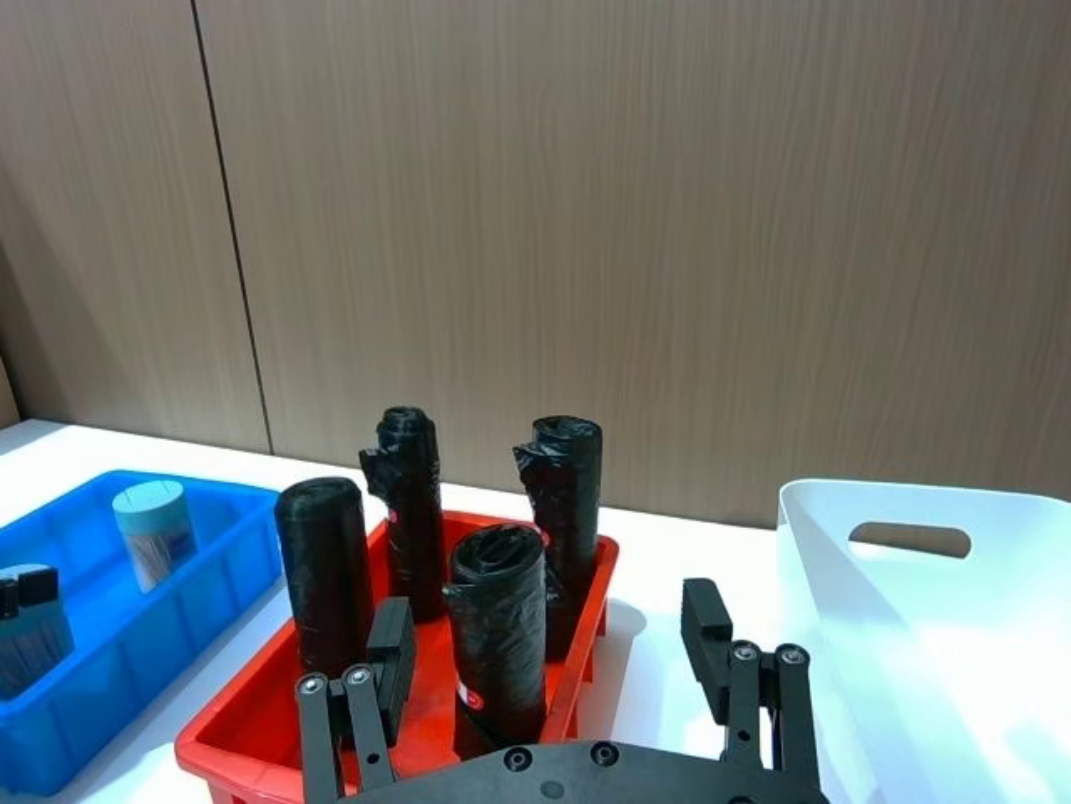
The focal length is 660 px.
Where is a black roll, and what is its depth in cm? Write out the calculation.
Pixel: (496, 595)
Opposite edges: (454, 642), (544, 638)
Apparent size = sqrt((544 - 454)^2 + (642 - 638)^2) = 90 px
Actual size ≈ 4.2 cm
Distance = focal length * actual size / apparent size = 660 * 4.2 / 90 = 30.8 cm
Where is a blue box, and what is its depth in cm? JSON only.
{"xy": [136, 640], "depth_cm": 40.4}
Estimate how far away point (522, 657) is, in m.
0.30
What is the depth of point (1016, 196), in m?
0.46
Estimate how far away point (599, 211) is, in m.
0.56
